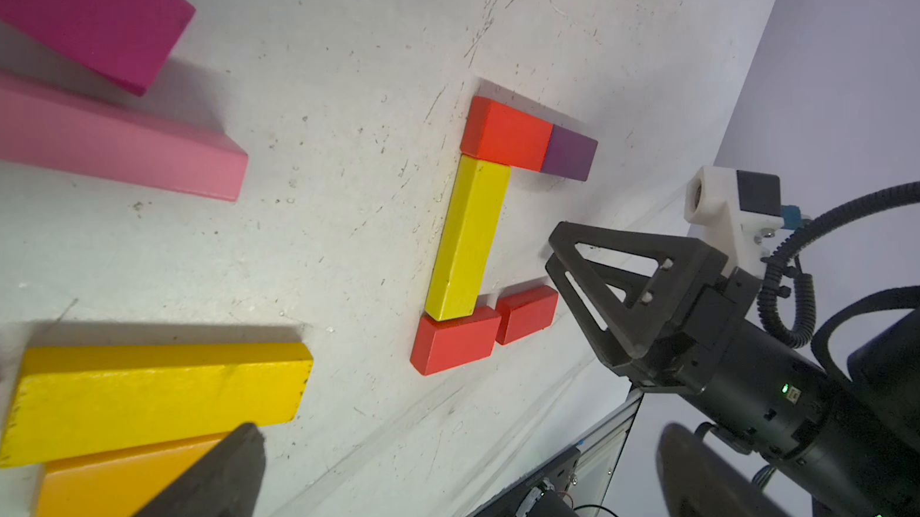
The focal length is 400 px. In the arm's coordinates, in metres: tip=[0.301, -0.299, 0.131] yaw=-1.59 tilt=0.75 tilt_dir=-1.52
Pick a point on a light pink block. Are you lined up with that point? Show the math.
Light pink block: pixel (82, 137)
Spot straight below the gripper: (288, 265)
Error right in the picture ≈ -0.049 m
Error up in the picture ≈ 0.064 m
Picture right, in the arm's axes = (cos(yaw), sin(yaw)) = (cos(-1.59), sin(-1.59)) = (-0.019, -1.000)
Picture up, in the arm's axes = (-sin(yaw), cos(yaw)) = (1.000, -0.019)
Move = error right × picture right + error up × picture up = -0.049 × (-0.019, -1.000) + 0.064 × (1.000, -0.019) = (0.065, 0.048) m
Target = tip + move = (0.301, -0.299) + (0.065, 0.048) = (0.366, -0.251) m
Length of the move = √(0.065² + 0.048²) = 0.081 m
Lined up (within 0.02 m)? 0.081 ≥ 0.02, so no
